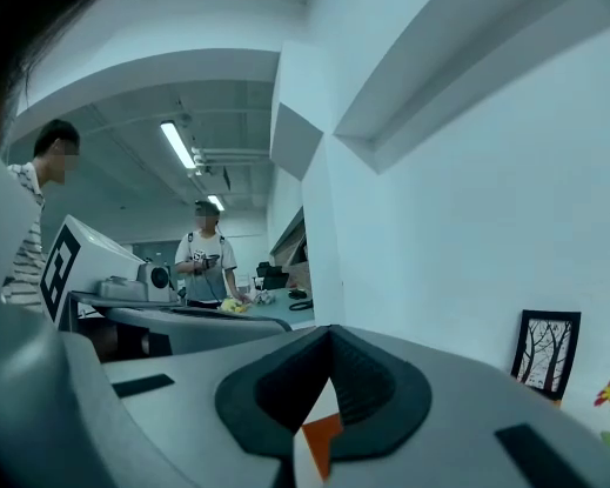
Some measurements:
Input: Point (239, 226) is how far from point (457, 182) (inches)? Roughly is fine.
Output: 196 inches
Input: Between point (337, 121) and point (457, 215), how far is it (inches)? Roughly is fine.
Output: 18 inches
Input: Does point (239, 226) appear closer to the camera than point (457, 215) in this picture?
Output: no
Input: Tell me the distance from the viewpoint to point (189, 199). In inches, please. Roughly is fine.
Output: 169 inches
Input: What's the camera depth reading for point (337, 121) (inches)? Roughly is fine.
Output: 20 inches
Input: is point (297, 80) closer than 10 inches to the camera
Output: no
